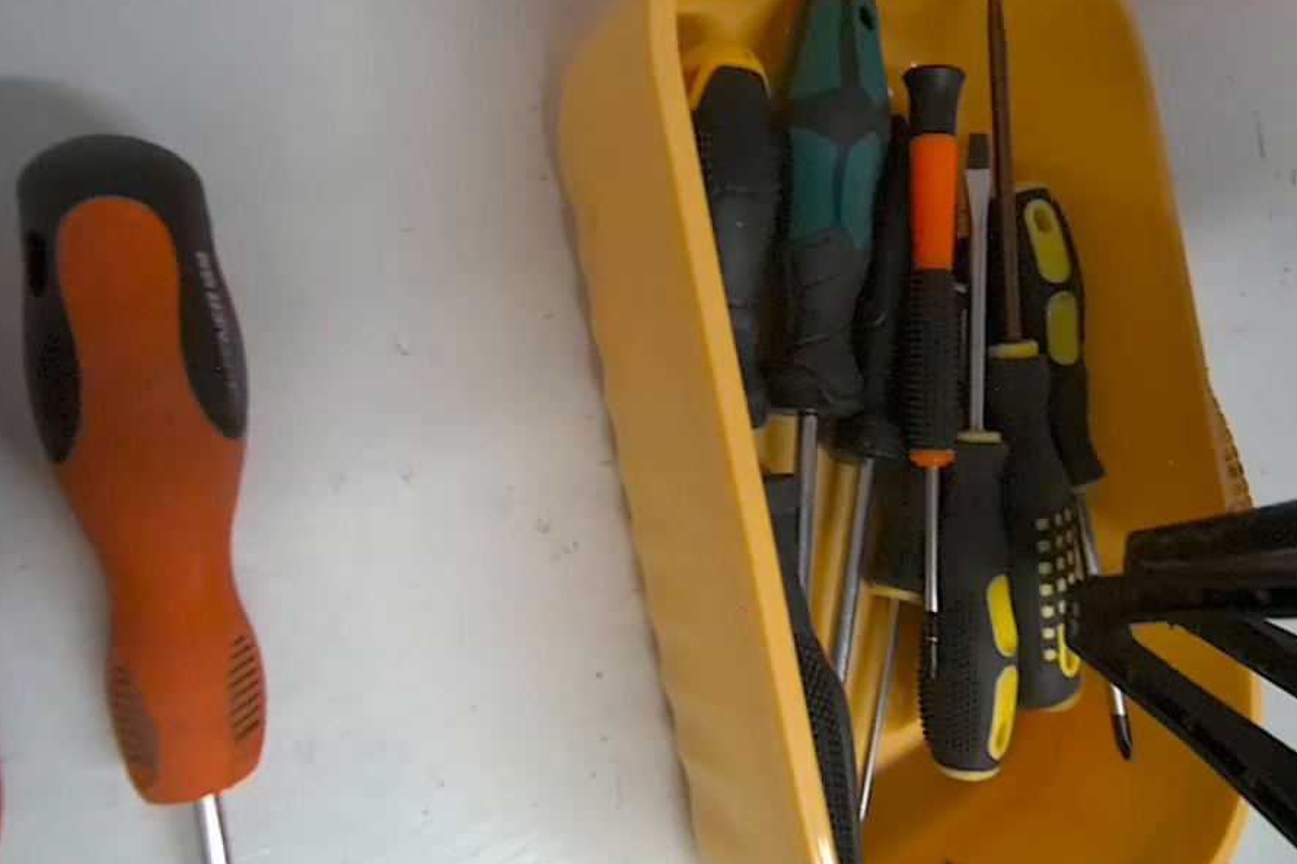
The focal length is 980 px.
Which side, left or right, should the arm veer to deliberately nudge the black-and-orange handle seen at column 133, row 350?
left
Cutting the print down the middle and keeping only the right piece, would you still have most of the black-and-orange handle?
no
A person stands in front of the camera, facing it. Which of their hands, left or right, is nearer to the storage box seen at column 1084, row 835?
left
